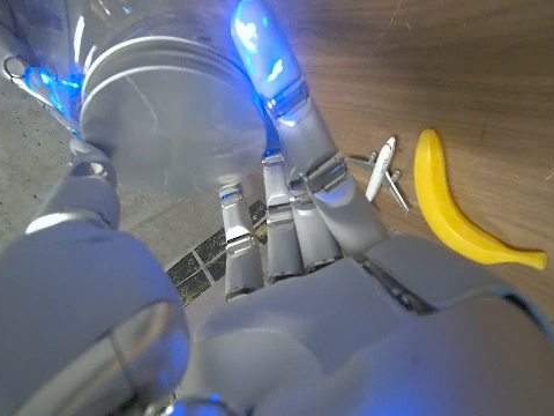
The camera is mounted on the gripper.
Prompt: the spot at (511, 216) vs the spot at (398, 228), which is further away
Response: the spot at (398, 228)

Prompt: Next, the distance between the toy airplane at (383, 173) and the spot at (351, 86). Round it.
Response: 12cm

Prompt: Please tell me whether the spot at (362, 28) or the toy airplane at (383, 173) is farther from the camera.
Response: the toy airplane at (383, 173)

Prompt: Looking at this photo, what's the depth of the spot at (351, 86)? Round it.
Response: 37cm

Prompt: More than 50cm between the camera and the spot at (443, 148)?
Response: no

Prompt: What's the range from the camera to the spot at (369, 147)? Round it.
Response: 40cm

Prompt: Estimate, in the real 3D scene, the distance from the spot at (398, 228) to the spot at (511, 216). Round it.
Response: 16cm

